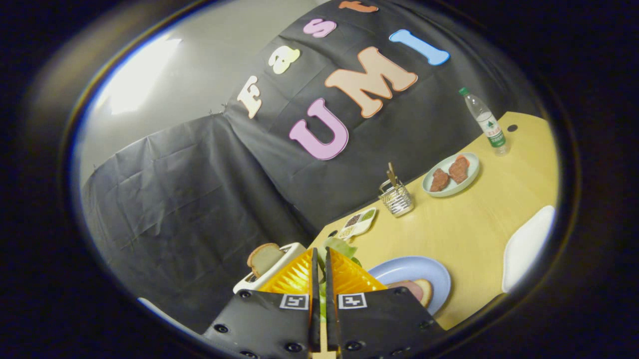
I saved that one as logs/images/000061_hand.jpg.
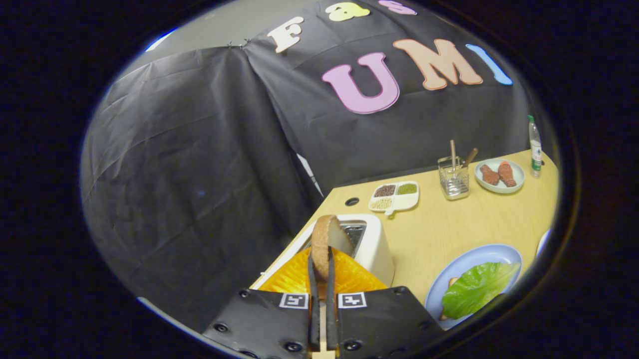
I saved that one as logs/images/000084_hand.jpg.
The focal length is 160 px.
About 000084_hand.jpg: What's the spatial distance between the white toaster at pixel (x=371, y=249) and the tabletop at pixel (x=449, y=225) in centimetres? Around 29.7 cm
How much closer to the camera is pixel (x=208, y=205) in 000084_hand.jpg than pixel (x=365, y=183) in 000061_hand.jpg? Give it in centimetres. 38.5 cm
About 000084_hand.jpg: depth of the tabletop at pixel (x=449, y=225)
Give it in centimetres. Around 31.1 cm
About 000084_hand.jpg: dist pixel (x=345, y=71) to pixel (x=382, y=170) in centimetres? Around 61.5 cm
